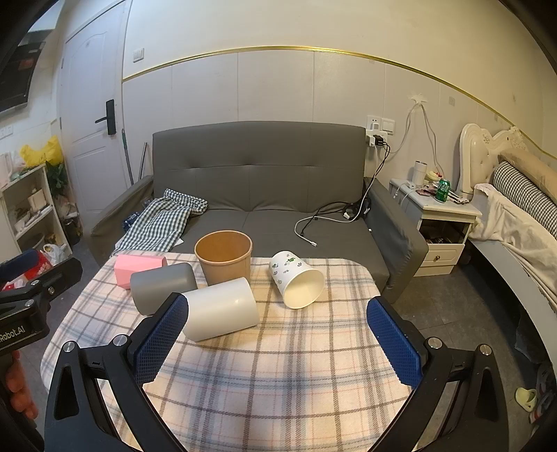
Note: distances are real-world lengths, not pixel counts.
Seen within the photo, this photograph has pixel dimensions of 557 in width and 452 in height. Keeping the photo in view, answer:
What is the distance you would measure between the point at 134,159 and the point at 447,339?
2078 mm

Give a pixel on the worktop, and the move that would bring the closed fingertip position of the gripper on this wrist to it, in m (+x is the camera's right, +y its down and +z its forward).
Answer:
(278, 365), offset (-0.001, 0.135, 0.111)

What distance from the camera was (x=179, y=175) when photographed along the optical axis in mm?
1057

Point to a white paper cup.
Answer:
(296, 279)

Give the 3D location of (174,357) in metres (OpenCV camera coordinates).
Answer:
(-0.144, 0.172, 0.234)

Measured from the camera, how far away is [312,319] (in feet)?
1.004

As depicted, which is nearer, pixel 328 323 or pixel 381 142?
pixel 328 323

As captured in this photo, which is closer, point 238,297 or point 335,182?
point 238,297

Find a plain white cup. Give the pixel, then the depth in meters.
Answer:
(221, 309), 0.252 meters

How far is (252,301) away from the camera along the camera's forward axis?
0.262 meters

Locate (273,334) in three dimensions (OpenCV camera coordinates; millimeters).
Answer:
(-7, 145, 285)

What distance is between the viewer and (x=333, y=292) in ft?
1.165

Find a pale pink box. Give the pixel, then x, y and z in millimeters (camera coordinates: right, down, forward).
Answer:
(137, 266), at (-246, 58, 314)

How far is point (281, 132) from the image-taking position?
966mm

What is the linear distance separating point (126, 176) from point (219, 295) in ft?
4.770

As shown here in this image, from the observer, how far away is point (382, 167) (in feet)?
3.428

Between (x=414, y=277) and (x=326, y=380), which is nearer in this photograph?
(x=326, y=380)

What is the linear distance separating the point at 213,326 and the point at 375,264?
66.3 cm

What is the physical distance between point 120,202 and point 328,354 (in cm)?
111.0

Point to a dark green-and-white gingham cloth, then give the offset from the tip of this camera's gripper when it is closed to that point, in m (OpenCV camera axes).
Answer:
(160, 222), offset (-0.538, -0.085, 0.740)

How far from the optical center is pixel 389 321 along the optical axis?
80 mm

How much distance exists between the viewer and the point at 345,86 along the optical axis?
90.2cm

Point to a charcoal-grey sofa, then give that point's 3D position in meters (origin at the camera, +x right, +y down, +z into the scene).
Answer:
(264,180), at (-0.073, -0.261, 1.050)
